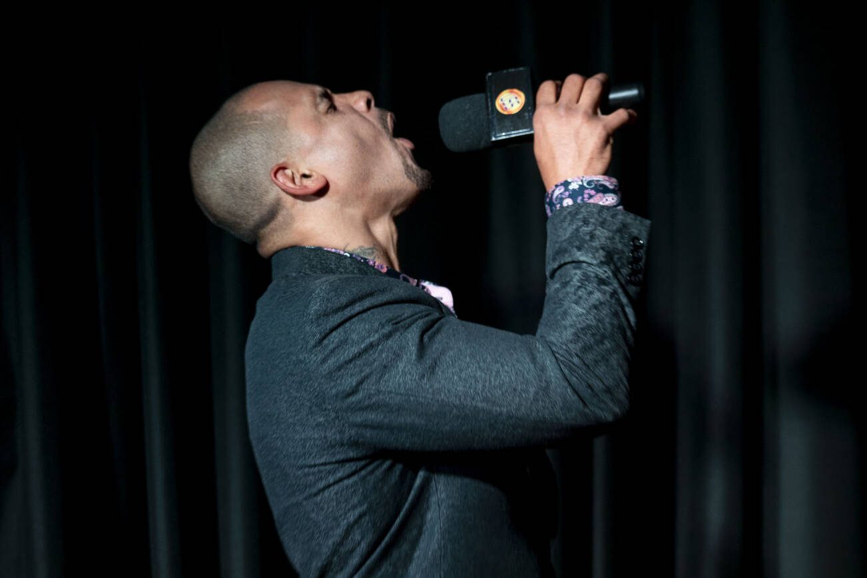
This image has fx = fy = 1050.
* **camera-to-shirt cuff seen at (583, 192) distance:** 3.3 feet.
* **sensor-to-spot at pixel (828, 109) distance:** 4.6 feet.
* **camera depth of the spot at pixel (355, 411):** 3.3 feet.
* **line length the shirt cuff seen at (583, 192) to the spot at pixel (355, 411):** 1.0 feet.
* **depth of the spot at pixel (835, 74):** 4.6 feet.
